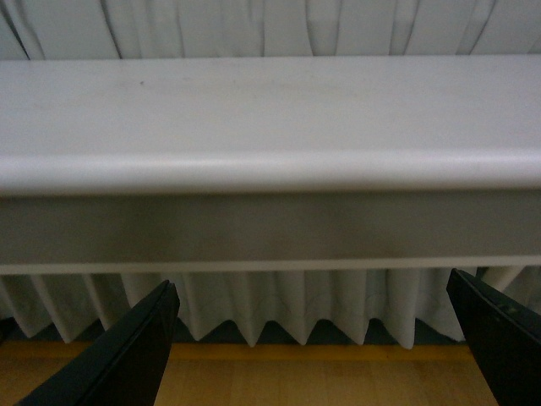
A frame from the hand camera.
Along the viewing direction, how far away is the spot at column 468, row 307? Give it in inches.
4 inches
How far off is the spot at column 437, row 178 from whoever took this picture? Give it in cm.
22 centimeters
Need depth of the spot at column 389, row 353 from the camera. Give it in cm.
86 centimeters
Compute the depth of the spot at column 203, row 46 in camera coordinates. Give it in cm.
51 centimeters
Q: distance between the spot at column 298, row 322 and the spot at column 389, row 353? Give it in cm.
24 centimeters
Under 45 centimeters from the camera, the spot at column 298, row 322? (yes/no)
No
